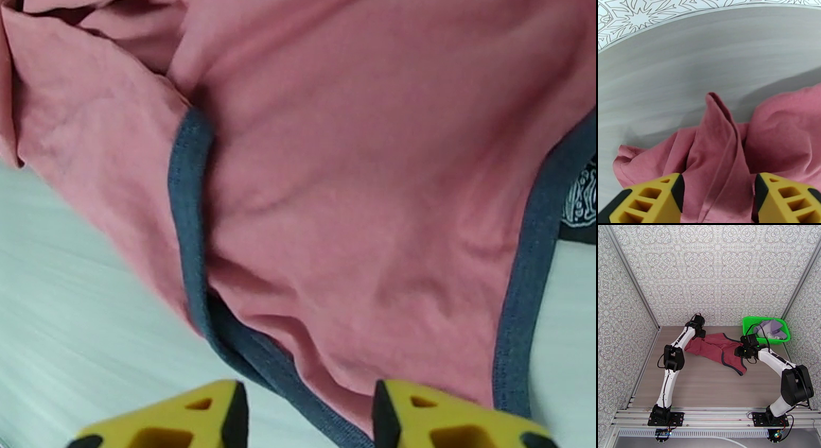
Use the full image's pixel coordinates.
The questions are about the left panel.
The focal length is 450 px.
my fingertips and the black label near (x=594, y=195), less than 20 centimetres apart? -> yes
